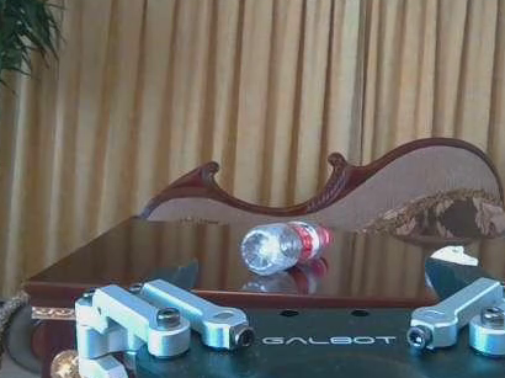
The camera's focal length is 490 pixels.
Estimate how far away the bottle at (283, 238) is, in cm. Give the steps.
Real size ~ 5.8 cm
Endpoints: (280, 223), (291, 266)
Apparent size = sqrt((291 - 280)**2 + (266 - 223)**2) = 44 px
Depth = focal length * real size / apparent size = 490 * 5.8 / 44 = 64.6 cm
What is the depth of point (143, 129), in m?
2.672
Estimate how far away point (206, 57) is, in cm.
269.5
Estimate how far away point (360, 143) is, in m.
2.803
